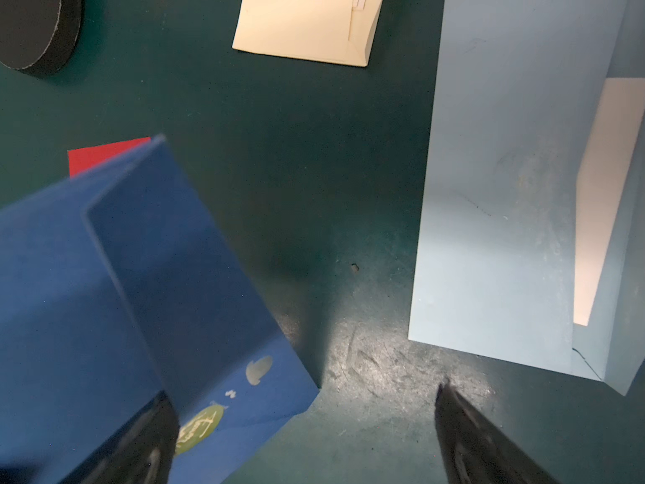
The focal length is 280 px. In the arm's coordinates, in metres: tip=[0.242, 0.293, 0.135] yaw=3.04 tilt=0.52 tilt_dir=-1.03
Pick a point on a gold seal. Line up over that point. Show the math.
Gold seal: pixel (202, 429)
Going straight down, the gripper lands at: (356, 311)
Gap right in the image: about -0.049 m
Gap up in the image: about -0.024 m
Image right, in the arm's axes = (cos(yaw), sin(yaw)) = (cos(3.04), sin(3.04)) = (-0.995, 0.101)
Image up, in the arm's axes = (-sin(yaw), cos(yaw)) = (-0.101, -0.995)
Move = gap right * image right + gap up * image up = -0.049 * (-0.995, 0.101) + (-0.024) * (-0.101, -0.995) = (0.051, 0.019) m
New position = tip + move = (0.242, 0.293) + (0.051, 0.019) = (0.293, 0.312) m
Distance to move = sqrt(0.051^2 + 0.019^2) = 0.054 m
Lined up before moving (within 0.02 m)? 0.054 >= 0.02, so no
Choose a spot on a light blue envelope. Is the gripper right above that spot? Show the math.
Light blue envelope: pixel (501, 196)
Going straight down, the gripper lands at: (356, 311)
Gap right in the image: about 0.089 m
Gap up in the image: about 0.076 m
Image right, in the arm's axes = (cos(yaw), sin(yaw)) = (cos(3.04), sin(3.04)) = (-0.995, 0.101)
Image up, in the arm's axes = (-sin(yaw), cos(yaw)) = (-0.101, -0.995)
Move = gap right * image right + gap up * image up = 0.089 * (-0.995, 0.101) + 0.076 * (-0.101, -0.995) = (-0.096, -0.067) m
New position = tip + move = (0.242, 0.293) + (-0.096, -0.067) = (0.146, 0.226) m
Distance to move = sqrt((-0.096)^2 + (-0.067)^2) = 0.117 m
Lined up (within 0.02 m)? 0.117 >= 0.02, so no
